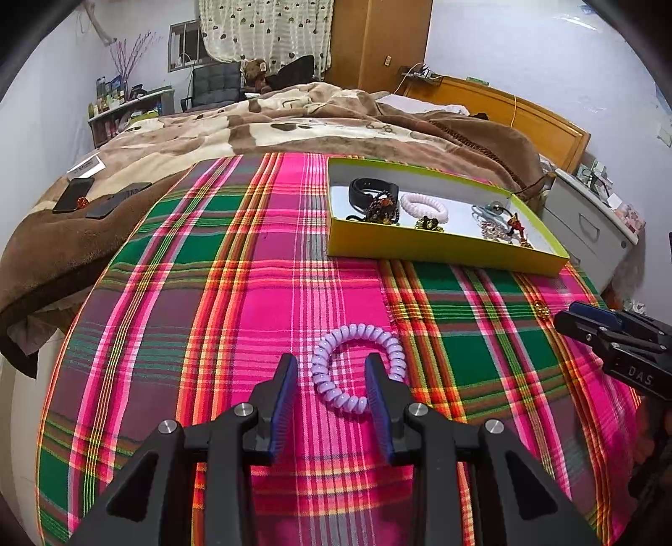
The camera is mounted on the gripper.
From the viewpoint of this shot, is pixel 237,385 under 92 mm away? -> No
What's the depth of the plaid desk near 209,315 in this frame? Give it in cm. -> 15.2 cm
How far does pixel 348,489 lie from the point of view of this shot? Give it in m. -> 0.094 m
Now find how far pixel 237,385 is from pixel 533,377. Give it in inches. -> 7.8 in
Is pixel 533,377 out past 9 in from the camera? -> No
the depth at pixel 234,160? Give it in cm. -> 34.2 cm
